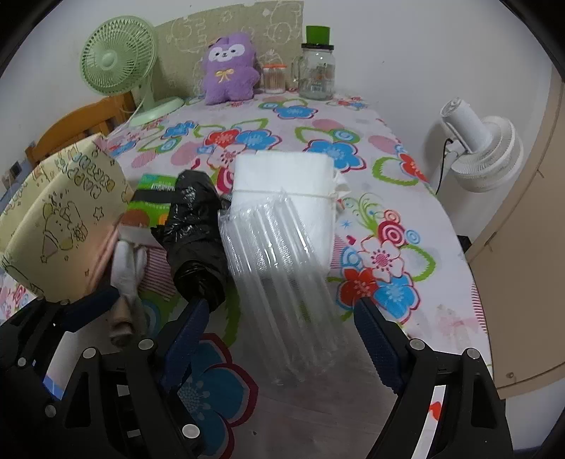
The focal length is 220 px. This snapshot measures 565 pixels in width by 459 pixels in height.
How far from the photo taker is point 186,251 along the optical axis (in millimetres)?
125

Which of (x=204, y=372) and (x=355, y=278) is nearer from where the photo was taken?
(x=204, y=372)

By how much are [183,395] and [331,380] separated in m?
0.092

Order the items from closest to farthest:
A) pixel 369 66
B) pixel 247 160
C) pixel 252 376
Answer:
pixel 252 376 → pixel 247 160 → pixel 369 66

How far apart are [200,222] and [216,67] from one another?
1.501 feet

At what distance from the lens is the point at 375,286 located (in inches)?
5.67

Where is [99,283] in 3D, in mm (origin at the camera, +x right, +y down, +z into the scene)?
(-165, 38, 145)

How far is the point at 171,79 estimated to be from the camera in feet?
1.517

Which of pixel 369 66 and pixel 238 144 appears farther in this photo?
pixel 369 66

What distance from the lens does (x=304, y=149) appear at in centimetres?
25.9

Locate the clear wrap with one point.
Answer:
(283,282)

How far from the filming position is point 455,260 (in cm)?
15.3

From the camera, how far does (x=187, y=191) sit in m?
0.150

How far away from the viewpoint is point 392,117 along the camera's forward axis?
529 mm

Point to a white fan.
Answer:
(484, 148)

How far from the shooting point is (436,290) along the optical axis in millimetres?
137

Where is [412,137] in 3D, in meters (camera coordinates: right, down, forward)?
(0.442, -0.349, 0.571)

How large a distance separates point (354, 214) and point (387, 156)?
13.9 centimetres

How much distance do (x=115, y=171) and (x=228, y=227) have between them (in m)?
0.149
